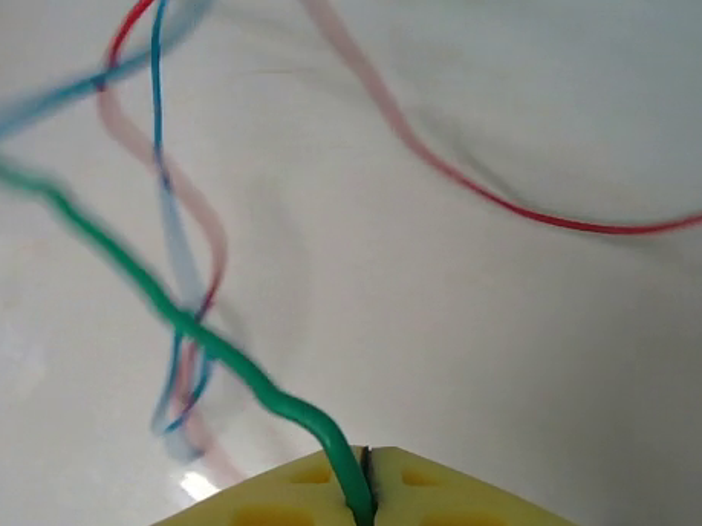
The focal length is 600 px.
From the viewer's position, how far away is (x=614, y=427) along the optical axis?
0.455ft

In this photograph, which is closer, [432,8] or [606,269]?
[606,269]

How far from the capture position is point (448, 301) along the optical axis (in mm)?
156

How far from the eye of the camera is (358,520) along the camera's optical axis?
0.068 meters

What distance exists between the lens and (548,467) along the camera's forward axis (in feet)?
0.466

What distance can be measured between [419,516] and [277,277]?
11.0 cm

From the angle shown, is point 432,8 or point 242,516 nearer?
point 242,516

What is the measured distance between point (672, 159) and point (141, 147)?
0.156m

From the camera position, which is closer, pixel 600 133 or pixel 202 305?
pixel 600 133

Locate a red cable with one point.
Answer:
[565,220]

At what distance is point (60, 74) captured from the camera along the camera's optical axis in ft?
0.700

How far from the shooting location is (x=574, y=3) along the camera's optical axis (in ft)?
0.518

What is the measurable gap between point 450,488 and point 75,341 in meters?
0.154

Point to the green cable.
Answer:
(121, 256)

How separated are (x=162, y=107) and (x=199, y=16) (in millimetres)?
33

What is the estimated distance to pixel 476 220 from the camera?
0.515 ft

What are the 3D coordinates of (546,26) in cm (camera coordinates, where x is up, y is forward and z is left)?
(6.3, 15.9, -5.2)

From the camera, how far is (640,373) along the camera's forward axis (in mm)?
139

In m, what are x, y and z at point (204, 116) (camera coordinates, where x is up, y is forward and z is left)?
(0.046, 0.190, 0.046)
